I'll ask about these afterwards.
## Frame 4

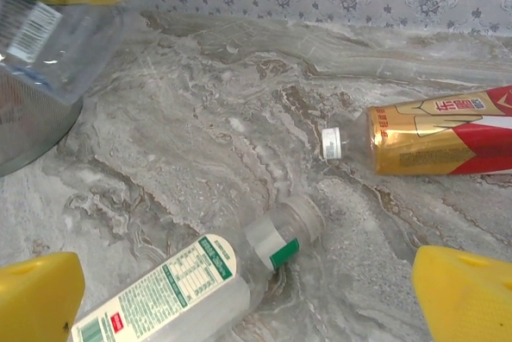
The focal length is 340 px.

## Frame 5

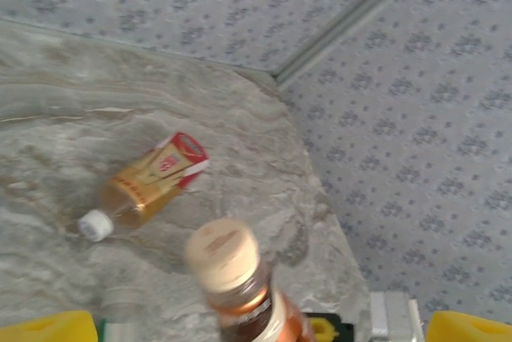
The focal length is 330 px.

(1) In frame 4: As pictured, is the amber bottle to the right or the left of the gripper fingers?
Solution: Right.
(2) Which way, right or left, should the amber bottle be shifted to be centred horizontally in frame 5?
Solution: Right.
